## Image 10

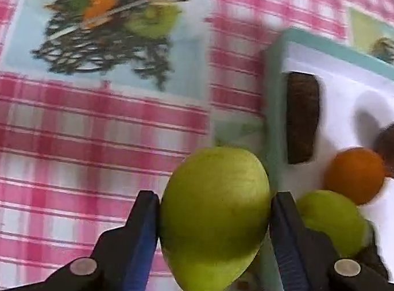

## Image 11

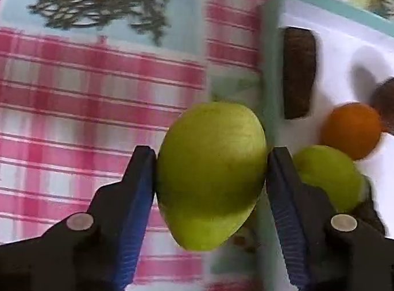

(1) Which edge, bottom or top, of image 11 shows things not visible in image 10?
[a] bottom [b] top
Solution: [a]
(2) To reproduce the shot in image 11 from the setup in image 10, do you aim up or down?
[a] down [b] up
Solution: [a]
